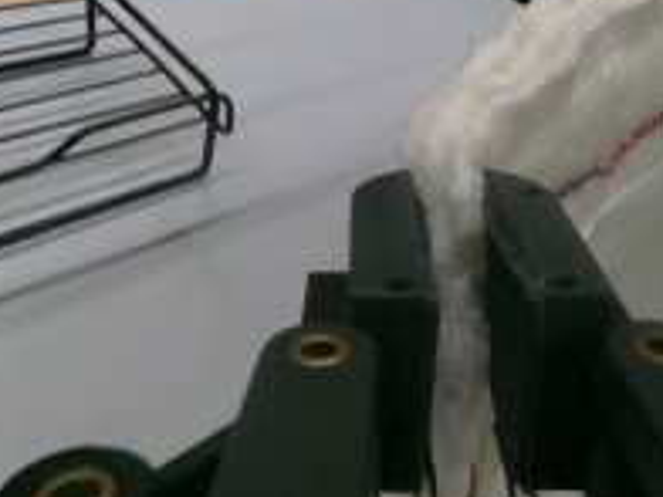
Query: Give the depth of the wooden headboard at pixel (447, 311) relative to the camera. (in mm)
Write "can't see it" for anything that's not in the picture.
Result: can't see it
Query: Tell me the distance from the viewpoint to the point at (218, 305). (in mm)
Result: about 267 mm
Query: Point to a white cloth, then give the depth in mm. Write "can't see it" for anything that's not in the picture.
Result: (647, 126), 129 mm
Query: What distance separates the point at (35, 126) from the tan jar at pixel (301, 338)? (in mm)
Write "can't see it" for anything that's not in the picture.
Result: can't see it
